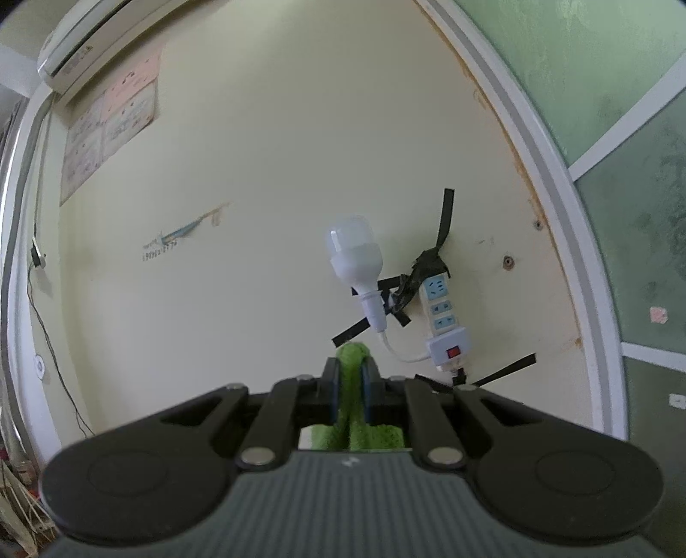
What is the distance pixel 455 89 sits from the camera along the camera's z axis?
20.90 inches

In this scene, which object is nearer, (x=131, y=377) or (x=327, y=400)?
(x=327, y=400)

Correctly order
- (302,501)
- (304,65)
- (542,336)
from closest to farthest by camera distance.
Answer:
(302,501) → (542,336) → (304,65)

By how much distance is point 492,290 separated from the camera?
1.669 ft

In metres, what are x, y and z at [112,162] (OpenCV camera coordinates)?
(-0.731, -0.369, 0.719)

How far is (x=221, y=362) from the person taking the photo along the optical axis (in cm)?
60.2

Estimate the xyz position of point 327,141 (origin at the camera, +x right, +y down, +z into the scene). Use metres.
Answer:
(-0.048, -0.277, 0.578)

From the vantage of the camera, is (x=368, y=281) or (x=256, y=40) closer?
(x=368, y=281)

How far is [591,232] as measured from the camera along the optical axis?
1.217ft

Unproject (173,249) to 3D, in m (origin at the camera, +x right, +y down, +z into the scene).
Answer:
(-0.403, -0.076, 0.639)

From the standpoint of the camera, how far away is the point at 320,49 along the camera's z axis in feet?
1.95

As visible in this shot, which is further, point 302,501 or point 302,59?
point 302,59

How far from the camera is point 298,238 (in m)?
0.58

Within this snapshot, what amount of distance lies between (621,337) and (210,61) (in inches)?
43.75

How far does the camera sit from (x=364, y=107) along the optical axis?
56.6 centimetres

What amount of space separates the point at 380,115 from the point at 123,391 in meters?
0.92

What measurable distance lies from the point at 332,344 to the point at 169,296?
39.3 cm

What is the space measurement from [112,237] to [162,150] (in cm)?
27.7

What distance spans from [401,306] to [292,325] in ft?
0.67

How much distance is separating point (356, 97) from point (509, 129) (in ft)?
1.00

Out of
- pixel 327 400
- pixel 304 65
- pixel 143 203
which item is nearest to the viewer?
pixel 327 400

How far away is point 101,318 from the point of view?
68.9 cm

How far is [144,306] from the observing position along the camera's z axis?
65.3 centimetres
